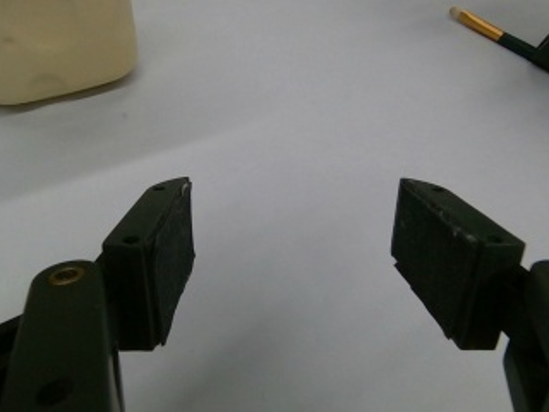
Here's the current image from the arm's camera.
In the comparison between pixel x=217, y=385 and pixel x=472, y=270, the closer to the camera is pixel x=472, y=270.
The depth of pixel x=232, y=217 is 15.7 cm.
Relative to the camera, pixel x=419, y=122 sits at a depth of 21.5 cm.
